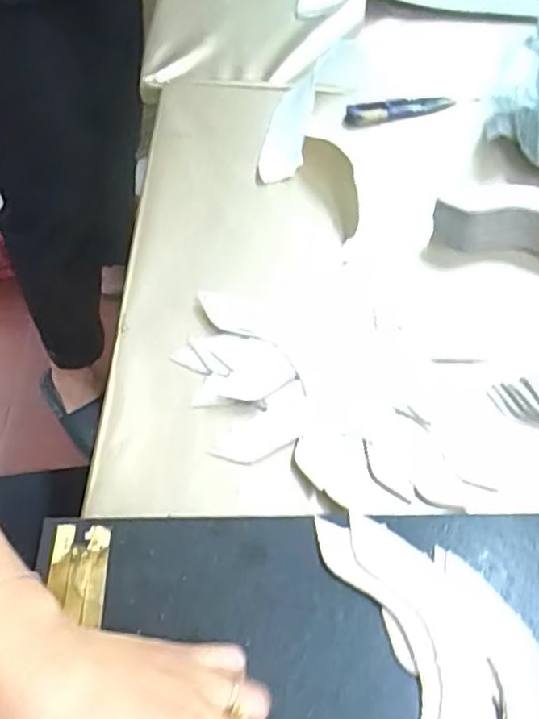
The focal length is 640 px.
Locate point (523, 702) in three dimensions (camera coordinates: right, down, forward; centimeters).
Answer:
(12.6, 17.1, 30.8)

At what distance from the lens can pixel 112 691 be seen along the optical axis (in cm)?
25.8

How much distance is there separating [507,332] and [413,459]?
127 mm

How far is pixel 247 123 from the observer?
55.1cm

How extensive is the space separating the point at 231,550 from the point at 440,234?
28.9 cm

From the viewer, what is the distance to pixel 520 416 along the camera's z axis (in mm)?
423

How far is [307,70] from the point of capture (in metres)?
0.591

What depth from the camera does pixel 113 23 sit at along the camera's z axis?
97.5 cm

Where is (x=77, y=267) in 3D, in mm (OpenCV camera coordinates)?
(-268, -129, 925)

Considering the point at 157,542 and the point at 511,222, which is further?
the point at 511,222

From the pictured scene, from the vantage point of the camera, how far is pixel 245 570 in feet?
1.161

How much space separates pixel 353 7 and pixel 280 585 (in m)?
0.567

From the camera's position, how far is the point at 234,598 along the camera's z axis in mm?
346

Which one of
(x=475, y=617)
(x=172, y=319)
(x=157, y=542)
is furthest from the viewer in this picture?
(x=172, y=319)

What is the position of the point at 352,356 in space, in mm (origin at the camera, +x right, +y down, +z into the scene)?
(57, -2, 437)

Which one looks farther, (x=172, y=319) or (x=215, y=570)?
(x=172, y=319)

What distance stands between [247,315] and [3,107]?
1.571 ft

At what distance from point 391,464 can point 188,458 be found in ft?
0.425

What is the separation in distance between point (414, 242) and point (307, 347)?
13.7 cm

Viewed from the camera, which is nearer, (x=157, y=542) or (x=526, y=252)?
(x=157, y=542)

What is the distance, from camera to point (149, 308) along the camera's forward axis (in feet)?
1.565

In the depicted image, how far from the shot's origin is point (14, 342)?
1.237 meters

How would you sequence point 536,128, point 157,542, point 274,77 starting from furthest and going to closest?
1. point 274,77
2. point 536,128
3. point 157,542
